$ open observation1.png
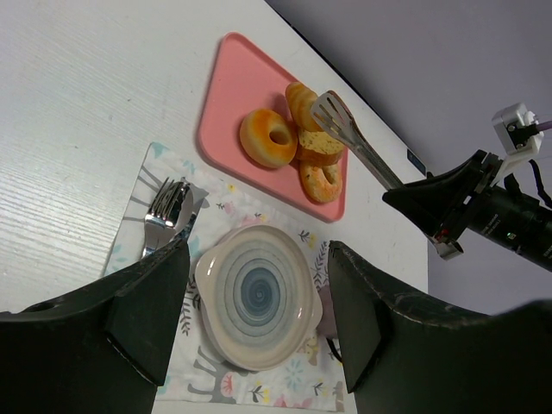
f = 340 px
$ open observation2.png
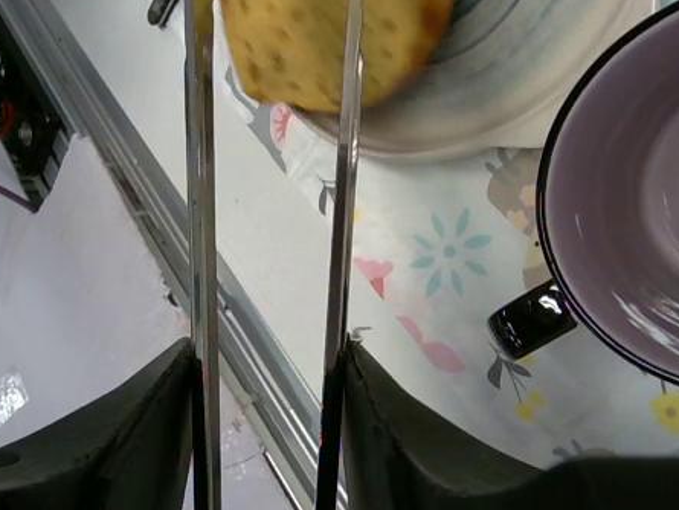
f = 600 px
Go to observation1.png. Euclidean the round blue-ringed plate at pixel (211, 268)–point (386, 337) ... 34.6 cm
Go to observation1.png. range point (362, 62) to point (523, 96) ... 32.8 cm
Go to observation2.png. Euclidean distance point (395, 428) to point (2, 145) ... 58.7 cm
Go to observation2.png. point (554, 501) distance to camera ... 3.6 cm
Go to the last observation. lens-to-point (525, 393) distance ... 25.4 cm
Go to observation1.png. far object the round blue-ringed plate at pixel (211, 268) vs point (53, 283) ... The round blue-ringed plate at pixel (211, 268)
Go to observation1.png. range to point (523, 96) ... 67.7 cm
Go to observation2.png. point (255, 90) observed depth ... 25.4 cm
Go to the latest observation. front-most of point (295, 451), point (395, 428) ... Point (395, 428)
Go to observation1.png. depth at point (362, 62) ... 71.3 cm
